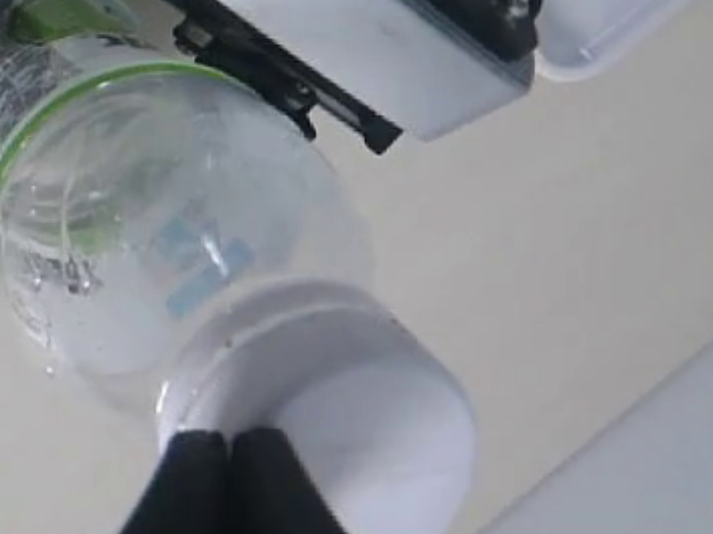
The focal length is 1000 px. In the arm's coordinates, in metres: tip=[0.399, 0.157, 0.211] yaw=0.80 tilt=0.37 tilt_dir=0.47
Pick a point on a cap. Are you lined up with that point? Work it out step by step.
Cap: pixel (375, 429)
Where the gripper would land: (140, 335)
Error right in the image ≈ 0.018 m
Error up in the image ≈ 0.008 m (measured in the arm's xy plane; from this camera angle, the point appears below the landing spot)
Image right, in the arm's axes = (cos(yaw), sin(yaw)) = (cos(0.80), sin(0.80)) = (0.697, 0.717)
Image up, in the arm's axes = (-sin(yaw), cos(yaw)) = (-0.717, 0.697)
Move = error right × image right + error up × image up = 0.018 × (0.697, 0.717) + 0.008 × (-0.717, 0.697) = (0.007, 0.018) m
Goal = tip + move = (0.399, 0.157) + (0.007, 0.018) = (0.406, 0.175) m
Length of the move = √(0.007² + 0.018²) = 0.019 m
Lined up (within 0.02 m)? 0.019 < 0.02, so yes
